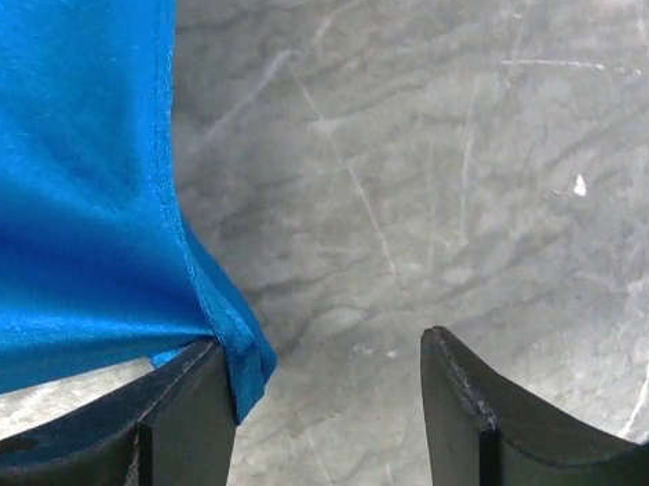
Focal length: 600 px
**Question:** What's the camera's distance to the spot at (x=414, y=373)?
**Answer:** 183 millimetres

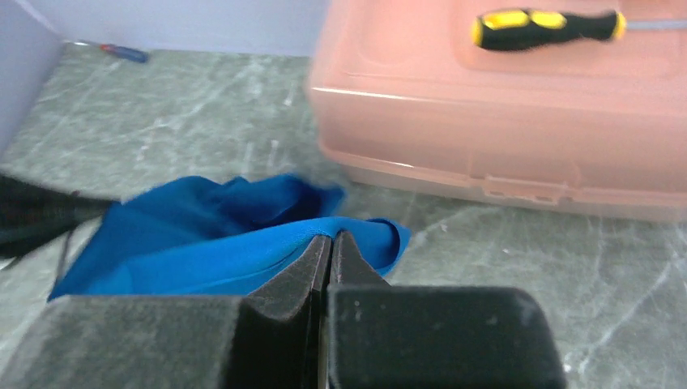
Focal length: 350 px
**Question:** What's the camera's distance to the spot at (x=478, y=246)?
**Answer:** 431 millimetres

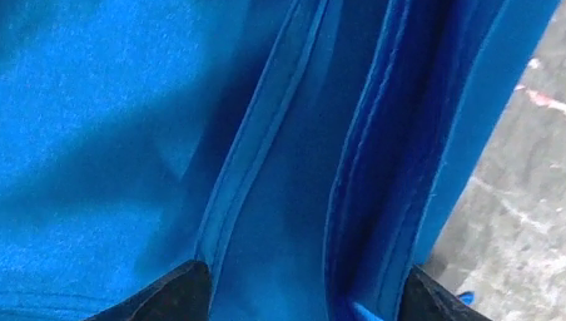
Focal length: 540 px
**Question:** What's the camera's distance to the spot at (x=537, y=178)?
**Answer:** 183 millimetres

